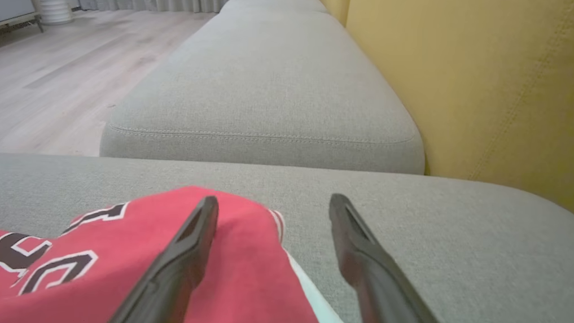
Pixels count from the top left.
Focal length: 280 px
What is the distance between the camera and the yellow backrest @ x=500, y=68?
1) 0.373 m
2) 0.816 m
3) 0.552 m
1

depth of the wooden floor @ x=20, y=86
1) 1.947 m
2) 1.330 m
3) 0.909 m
2

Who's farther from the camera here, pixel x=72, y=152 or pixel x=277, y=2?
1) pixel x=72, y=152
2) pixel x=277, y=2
2

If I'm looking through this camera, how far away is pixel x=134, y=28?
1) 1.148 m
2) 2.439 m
2

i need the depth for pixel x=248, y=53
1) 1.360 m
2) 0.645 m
2

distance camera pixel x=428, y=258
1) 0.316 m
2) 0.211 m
2

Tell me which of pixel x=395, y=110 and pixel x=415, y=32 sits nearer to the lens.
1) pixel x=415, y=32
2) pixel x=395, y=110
2

